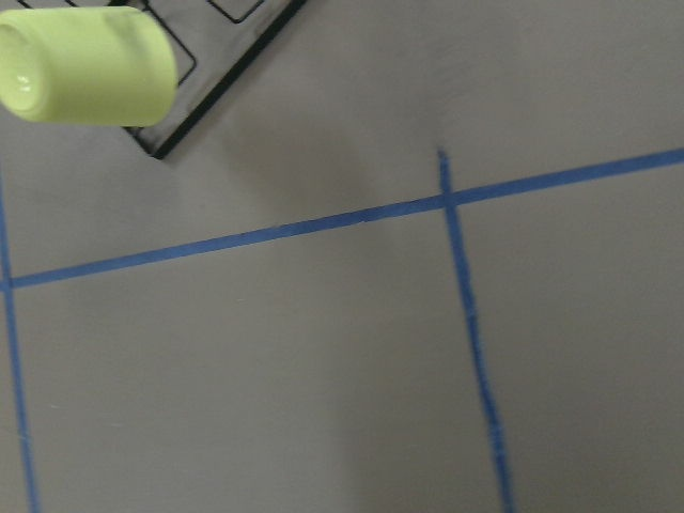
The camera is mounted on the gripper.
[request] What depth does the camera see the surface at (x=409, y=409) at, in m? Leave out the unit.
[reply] 0.362
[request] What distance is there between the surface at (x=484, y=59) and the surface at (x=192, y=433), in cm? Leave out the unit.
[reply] 36.6
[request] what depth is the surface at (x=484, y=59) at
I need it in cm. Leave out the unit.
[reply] 36.1
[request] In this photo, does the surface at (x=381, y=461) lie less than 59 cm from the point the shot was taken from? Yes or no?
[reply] Yes.
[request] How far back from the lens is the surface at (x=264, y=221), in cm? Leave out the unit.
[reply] 39.6
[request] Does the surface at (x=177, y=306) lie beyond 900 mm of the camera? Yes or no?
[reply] No.
